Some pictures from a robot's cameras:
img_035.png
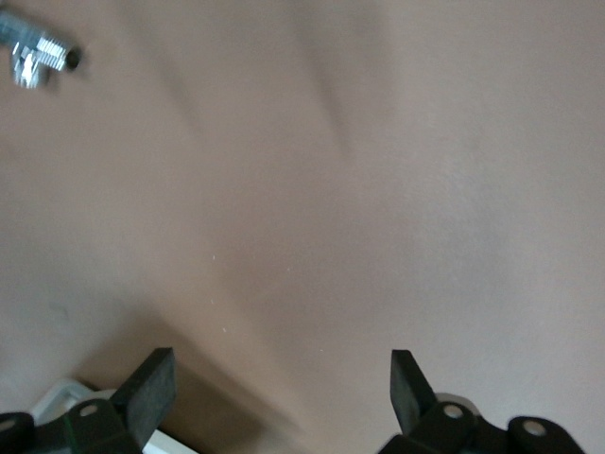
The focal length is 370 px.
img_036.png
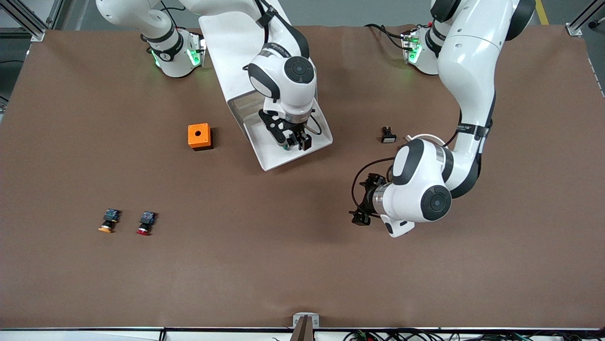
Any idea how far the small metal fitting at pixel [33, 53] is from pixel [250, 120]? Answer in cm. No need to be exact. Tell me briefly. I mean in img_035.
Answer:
Straight line: 14 cm.
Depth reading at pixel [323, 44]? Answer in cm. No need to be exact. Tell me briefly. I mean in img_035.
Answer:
Looks like 21 cm.
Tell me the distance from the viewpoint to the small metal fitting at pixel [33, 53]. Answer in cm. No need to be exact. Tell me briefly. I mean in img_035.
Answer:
It's about 23 cm away.
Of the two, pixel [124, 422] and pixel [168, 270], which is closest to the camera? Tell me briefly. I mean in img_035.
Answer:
The closer one is pixel [124, 422].
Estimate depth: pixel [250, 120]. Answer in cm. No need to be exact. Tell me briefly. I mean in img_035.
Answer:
Its depth is about 24 cm.
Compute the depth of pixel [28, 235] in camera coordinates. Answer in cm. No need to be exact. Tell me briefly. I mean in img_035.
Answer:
Looks like 33 cm.
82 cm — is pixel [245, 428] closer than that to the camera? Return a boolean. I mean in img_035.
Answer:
True
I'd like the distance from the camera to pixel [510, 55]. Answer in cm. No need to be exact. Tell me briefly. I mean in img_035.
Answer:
That's 20 cm.
